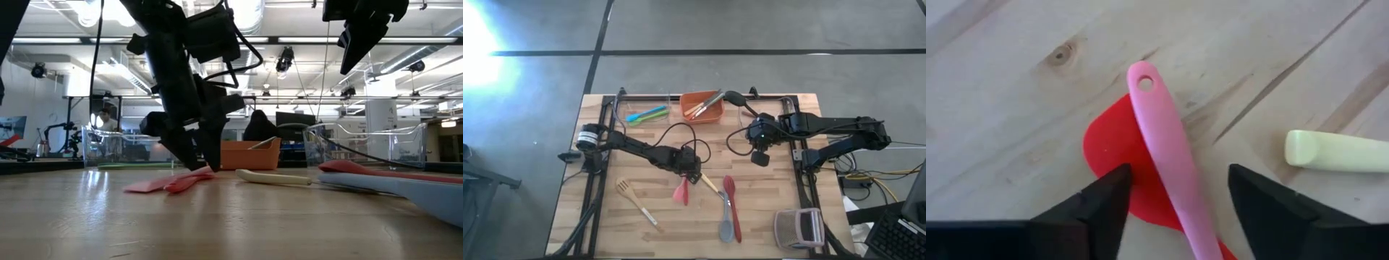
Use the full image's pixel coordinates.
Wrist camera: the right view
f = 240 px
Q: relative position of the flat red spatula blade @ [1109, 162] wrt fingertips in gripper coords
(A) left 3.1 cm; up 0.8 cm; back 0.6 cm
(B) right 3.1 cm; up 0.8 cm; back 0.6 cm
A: A
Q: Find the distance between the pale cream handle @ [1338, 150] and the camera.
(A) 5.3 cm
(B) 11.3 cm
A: B
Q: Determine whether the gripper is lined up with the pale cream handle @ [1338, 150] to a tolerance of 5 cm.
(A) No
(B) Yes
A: A
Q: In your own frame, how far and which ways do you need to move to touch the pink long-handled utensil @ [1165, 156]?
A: Left 0.8 cm; up 1.6 cm; back 1.5 cm
